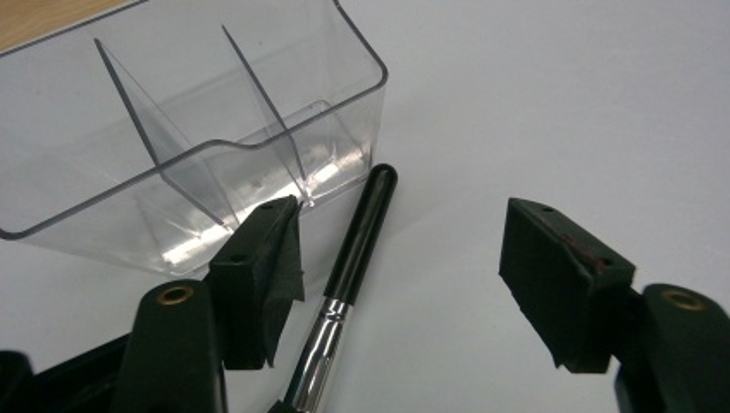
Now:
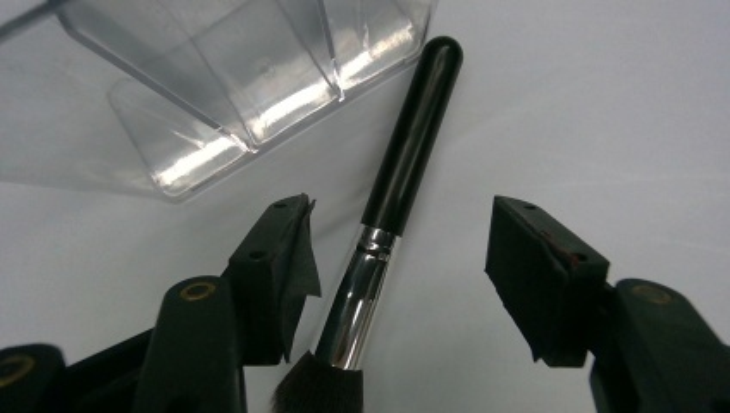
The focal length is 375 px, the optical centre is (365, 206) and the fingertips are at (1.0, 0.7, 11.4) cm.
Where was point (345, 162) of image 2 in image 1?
[312, 251]
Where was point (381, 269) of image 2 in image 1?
[338, 330]
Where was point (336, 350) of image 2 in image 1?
[300, 399]
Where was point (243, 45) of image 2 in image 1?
[240, 164]
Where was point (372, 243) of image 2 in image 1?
[331, 310]
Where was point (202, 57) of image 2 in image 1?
[209, 170]
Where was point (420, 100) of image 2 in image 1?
[367, 206]
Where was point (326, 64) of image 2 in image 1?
[299, 176]
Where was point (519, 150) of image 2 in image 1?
[442, 242]
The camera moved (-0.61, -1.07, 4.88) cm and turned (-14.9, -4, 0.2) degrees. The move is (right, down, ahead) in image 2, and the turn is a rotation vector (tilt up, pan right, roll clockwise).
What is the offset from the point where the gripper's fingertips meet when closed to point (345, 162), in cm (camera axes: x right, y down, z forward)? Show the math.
Match in image 1: (312, 251)
Lens distortion: small
Without the rotation = (312, 251) rotated by (14.9, 4, -0.2) degrees = (339, 153)
Shift in y = 153 − 162 = -9 px, too small to triangulate
Estimated depth ≈ 15.0 cm
Right of the camera = (x − centre x) × depth ÷ focal length = (345 − 365) × 15.0 ÷ 375 = -0.8 cm
Down from the camera = (y − centre y) × depth ÷ focal length = (162 − 206) × 15.0 ÷ 375 = -1.8 cm
Offset = (right, down, depth) − fingertips = (-0.8, -1.8, 15.0) − (1.0, 0.7, 11.4) = (-1.8, -2.5, 3.6) cm
Would closing now pinch that exact spot? no
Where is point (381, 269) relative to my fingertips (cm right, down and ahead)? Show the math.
Match in image 1: (338, 330)
Lens distortion: small
Without the rotation = (338, 330) rotated by (14.9, 4, -0.2) degrees = (365, 228)
Shift in y = 228 − 269 = -41 px
Pixels from centre = 228 − 206 = 22 px
Depth = (focal length × move down − pixels from centre × move ahead) ÷ shift = (375 × (-1.07) − 22 × 4.88) ÷ (-41) = (-401.25 − 107.36) ÷ (-41) = -508.61 ÷ (-41) = 12.4 cm
Right of the camera = (x − centre x) × depth ÷ focal length = (381 − 365) × 12.4 ÷ 375 = 0.5 cm
Down from the camera = (y − centre y) × depth ÷ focal length = (269 − 206) × 12.4 ÷ 375 = 2.1 cm
Offset = (right, down, depth) − fingertips = (0.5, 2.1, 12.4) − (1.0, 0.7, 11.4) = (-0.5, 1.4, 1.0) cm
Would closing now pinch that exact spot? maybe
